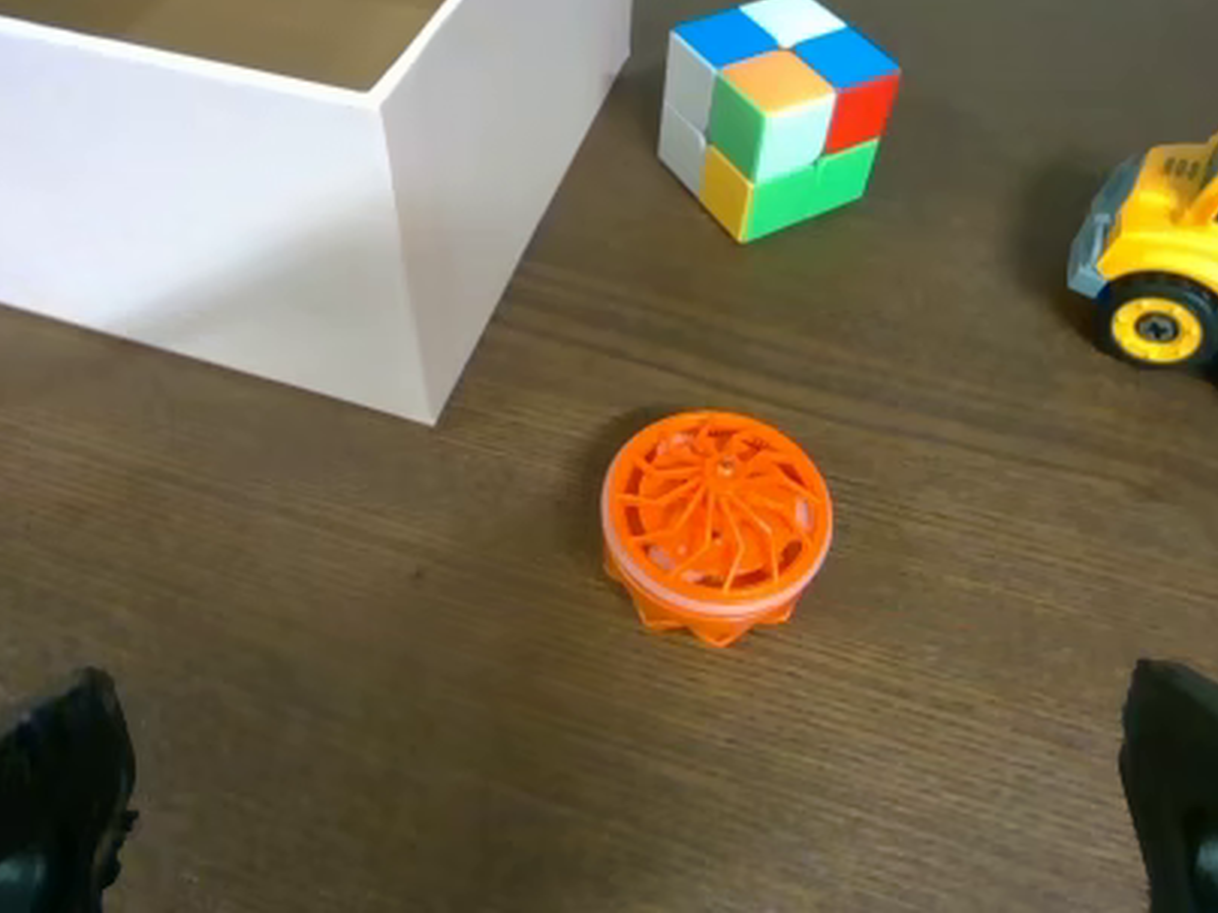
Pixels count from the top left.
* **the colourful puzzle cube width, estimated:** 0.077 metres
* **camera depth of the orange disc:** 0.222 metres
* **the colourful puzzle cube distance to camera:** 0.279 metres
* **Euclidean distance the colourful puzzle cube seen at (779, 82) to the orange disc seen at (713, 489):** 0.126 metres
